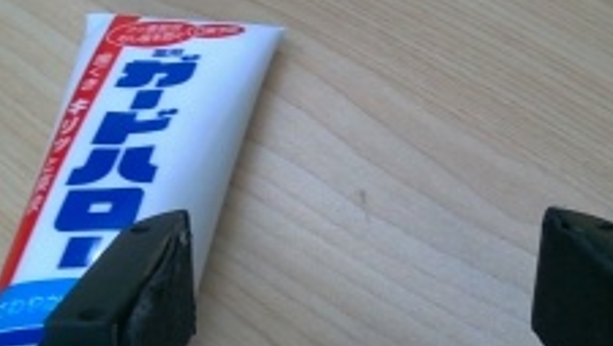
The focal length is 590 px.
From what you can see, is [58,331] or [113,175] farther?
[113,175]

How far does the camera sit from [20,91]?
0.185m

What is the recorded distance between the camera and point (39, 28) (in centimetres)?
19.8

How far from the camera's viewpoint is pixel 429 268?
0.513 feet

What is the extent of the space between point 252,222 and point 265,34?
5.6 cm

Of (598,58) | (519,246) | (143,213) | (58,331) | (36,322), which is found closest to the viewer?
(58,331)

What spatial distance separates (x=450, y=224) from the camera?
0.533 feet

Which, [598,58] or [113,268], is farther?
[598,58]

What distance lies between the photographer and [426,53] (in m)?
0.192

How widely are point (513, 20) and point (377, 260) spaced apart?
98 mm

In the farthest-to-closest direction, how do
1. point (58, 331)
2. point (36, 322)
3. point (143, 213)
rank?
point (143, 213)
point (36, 322)
point (58, 331)

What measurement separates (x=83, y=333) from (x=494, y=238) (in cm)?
12.3

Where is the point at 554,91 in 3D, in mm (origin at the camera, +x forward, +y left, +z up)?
(184, -77, 25)

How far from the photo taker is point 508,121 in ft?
0.586

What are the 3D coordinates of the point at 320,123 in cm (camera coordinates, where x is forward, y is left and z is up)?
(17.9, -0.4, 1.4)

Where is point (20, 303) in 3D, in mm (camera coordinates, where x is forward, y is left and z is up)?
(117, 57, -26)

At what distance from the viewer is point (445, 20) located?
0.649 feet

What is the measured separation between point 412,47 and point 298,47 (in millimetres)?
37

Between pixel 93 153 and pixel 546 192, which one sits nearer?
pixel 93 153

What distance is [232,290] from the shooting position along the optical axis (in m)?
0.154

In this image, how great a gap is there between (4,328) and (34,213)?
28 millimetres

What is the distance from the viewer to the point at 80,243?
123 mm

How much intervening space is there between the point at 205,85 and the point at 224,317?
0.198 ft
